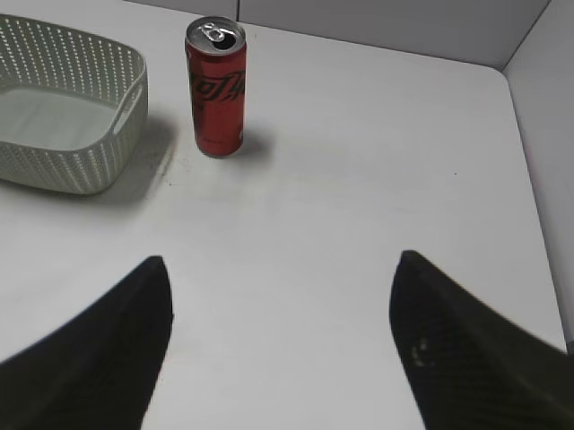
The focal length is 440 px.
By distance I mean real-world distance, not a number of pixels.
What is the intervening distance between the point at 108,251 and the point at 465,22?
0.518 m

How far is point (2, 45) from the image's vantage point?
0.469 meters

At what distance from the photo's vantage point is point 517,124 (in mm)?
574

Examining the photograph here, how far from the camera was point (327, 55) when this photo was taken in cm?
60.3

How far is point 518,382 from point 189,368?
1.135 feet

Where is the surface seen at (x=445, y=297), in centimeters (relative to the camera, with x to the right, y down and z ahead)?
(3.3, 2.1, 9.4)

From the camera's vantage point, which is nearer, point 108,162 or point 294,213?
point 108,162

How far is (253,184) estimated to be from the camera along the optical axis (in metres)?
0.475

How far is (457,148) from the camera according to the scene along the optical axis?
1.759 ft

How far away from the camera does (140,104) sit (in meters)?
0.437

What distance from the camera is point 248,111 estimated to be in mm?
533

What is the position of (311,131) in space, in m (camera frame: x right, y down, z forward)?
(0.027, -0.081, 0.526)

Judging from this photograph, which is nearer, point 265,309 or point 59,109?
point 265,309

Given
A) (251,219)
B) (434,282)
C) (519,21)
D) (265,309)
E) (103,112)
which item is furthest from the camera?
(519,21)

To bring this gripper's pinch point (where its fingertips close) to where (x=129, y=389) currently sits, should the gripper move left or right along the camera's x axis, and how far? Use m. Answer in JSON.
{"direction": "left", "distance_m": 0.031}

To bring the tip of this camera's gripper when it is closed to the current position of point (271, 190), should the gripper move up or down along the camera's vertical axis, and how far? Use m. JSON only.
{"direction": "up", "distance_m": 0.035}

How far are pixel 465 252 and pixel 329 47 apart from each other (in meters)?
0.332

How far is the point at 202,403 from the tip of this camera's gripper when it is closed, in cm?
28.2

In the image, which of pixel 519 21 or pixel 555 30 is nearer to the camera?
pixel 555 30

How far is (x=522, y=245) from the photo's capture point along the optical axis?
1.541 ft

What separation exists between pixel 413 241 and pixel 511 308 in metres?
0.110

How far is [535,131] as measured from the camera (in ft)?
1.747

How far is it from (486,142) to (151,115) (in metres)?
0.406

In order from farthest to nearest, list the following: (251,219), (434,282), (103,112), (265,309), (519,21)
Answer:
1. (519,21)
2. (103,112)
3. (251,219)
4. (265,309)
5. (434,282)

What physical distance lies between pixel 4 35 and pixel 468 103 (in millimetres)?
547

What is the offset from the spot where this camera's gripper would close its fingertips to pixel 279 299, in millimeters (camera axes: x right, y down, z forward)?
(-8, 69, 288)

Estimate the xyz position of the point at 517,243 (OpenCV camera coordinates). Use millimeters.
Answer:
(242, 47, 471)
